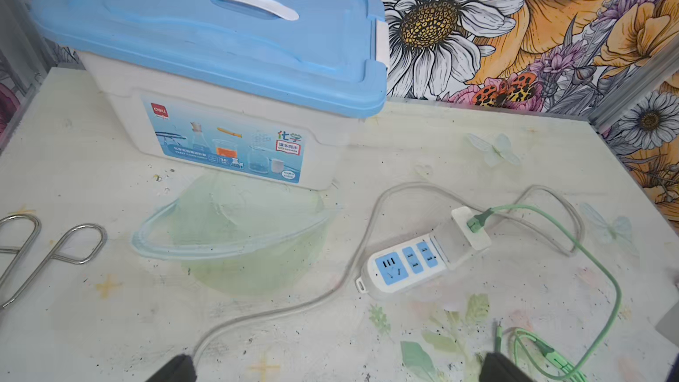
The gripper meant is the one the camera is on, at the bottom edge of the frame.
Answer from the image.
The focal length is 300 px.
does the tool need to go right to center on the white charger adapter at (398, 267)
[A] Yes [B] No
[A]
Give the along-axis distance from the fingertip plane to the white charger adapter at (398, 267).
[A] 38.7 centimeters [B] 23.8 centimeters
[B]
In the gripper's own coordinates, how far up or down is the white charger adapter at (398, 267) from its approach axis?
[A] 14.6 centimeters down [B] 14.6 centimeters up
[A]
